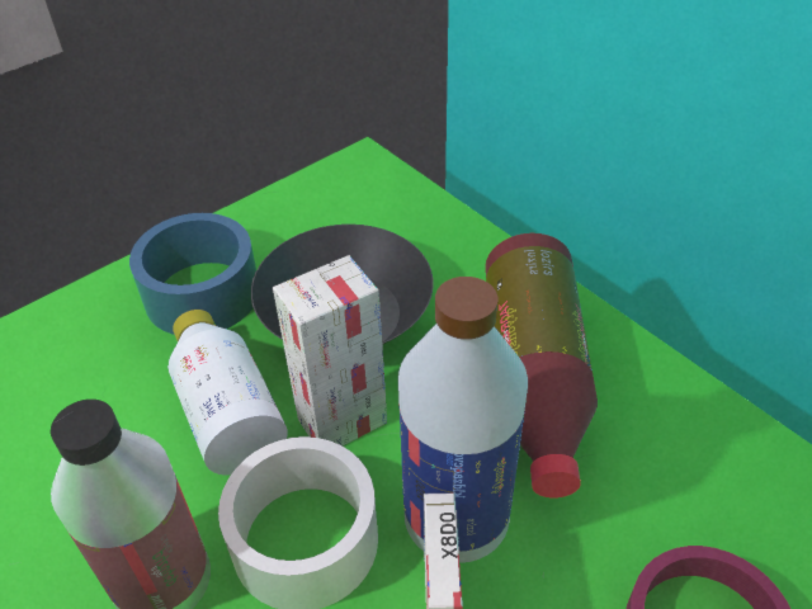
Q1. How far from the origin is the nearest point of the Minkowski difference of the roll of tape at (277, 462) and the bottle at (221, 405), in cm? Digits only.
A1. 1.9

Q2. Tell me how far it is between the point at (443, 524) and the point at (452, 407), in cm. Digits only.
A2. 6.7

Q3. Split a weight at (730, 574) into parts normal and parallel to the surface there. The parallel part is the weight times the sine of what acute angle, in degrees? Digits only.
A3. 90

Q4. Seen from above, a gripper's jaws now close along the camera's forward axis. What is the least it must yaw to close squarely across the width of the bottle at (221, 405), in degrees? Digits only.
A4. 63

